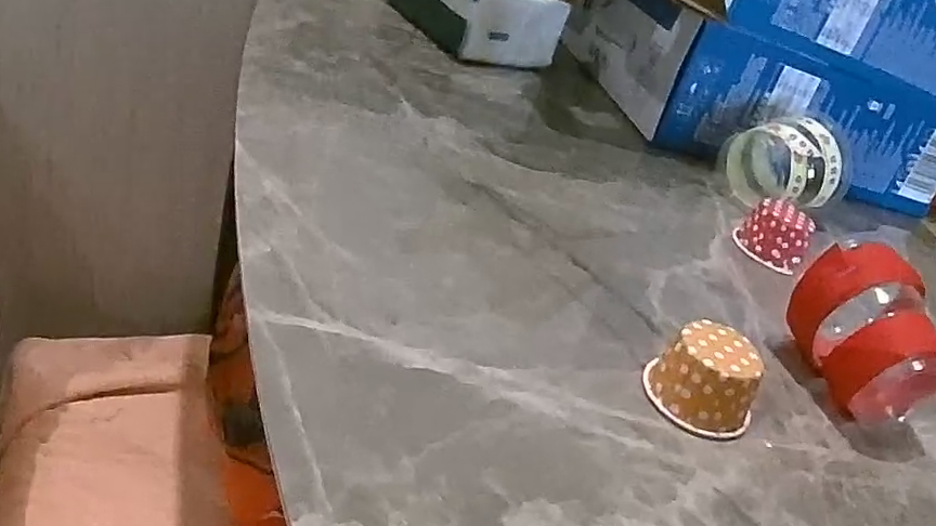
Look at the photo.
hey, quick one: if someone slid the red dotted cup at x=776, y=231 over to the orange dotted paper cup at x=705, y=379, would it be getting closer to the camera or farther from it?
a) closer b) farther
a
In image coordinates, must the tape roll move up or down to reach the orange dotted paper cup at x=705, y=379?
a) down b) up
a
Would the gripper, opening to 3 cm, be wide enough for the orange dotted paper cup at x=705, y=379?
a) No b) Yes
a
